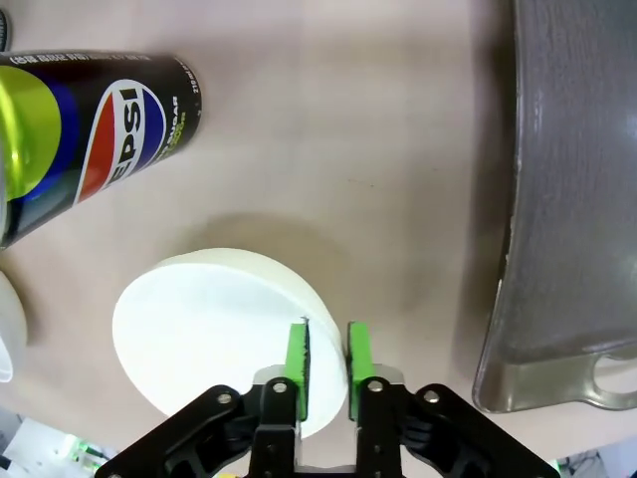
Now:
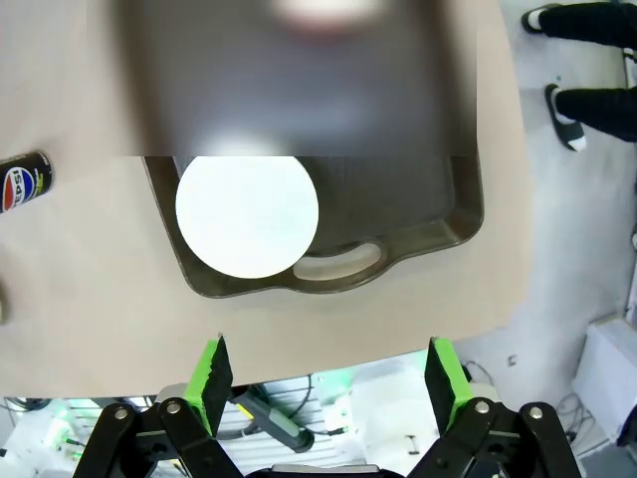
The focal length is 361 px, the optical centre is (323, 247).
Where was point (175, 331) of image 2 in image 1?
hidden
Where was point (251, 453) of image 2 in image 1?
out of view
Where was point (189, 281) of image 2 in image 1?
[477, 391]
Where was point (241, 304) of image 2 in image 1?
hidden
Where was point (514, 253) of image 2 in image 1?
out of view
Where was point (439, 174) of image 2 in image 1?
out of view
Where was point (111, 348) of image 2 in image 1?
hidden
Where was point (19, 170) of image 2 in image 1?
[138, 92]
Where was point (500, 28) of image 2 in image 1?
out of view
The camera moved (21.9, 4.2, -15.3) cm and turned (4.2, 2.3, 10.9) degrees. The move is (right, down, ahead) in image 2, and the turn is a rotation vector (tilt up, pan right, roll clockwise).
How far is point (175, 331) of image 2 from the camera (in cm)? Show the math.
Same point in image 1: hidden, so can't triangulate
Estimated depth ≈ 38.1 cm
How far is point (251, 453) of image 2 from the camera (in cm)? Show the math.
Same point in image 1: out of view, so can't triangulate
Estimated depth ≈ 67.3 cm
